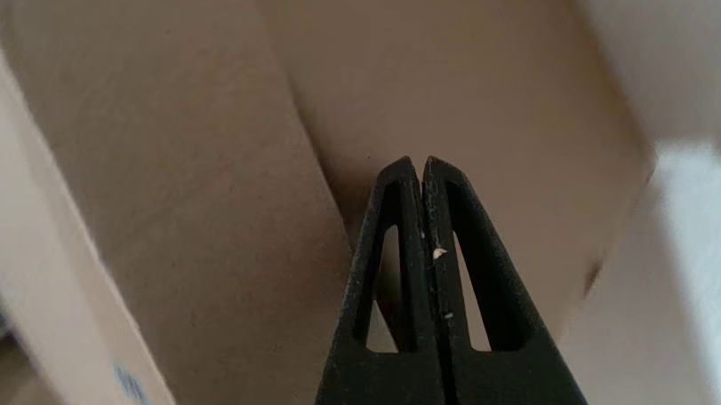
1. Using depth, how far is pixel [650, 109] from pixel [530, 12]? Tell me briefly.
Approximately 2.5 inches.
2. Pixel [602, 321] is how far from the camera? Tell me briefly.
10.9 inches from the camera.
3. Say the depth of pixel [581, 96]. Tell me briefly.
Maybe 7.7 inches.
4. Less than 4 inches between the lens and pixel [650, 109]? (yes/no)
No.
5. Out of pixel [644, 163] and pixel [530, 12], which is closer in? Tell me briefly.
That would be pixel [530, 12].
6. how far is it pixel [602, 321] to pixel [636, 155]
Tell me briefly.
Around 4.0 inches.
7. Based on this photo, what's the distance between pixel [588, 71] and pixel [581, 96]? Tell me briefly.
About 0.5 inches.
